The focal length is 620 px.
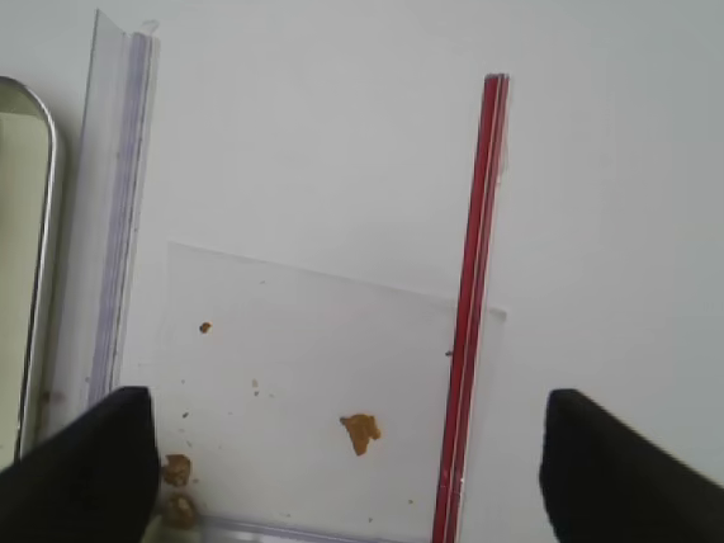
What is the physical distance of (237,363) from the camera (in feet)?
0.93

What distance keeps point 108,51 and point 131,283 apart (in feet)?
0.36

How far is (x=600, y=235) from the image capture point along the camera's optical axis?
274 millimetres

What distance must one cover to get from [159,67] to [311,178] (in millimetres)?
88

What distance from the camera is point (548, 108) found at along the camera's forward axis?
0.905 feet

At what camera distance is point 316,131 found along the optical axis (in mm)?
282

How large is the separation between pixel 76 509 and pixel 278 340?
19.5 centimetres

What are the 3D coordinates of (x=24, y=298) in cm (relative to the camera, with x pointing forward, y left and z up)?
(28.8, 15.7, -1.3)

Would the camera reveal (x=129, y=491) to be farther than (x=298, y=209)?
No

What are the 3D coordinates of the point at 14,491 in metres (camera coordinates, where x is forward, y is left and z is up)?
(0.080, 0.045, -0.028)

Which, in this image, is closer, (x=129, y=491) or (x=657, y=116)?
(x=129, y=491)

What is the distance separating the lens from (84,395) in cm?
28.8

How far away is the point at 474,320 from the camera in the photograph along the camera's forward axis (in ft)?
0.91

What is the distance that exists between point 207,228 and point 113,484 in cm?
19.5

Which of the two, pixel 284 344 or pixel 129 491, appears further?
pixel 284 344

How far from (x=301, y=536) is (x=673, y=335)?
0.19 meters

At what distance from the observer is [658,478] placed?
8.5cm

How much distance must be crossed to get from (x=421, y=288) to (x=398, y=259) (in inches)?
0.66

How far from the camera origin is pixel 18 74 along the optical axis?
0.29m

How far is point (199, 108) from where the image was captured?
285 millimetres

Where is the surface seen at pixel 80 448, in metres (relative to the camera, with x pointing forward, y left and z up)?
(0.092, 0.042, -0.026)
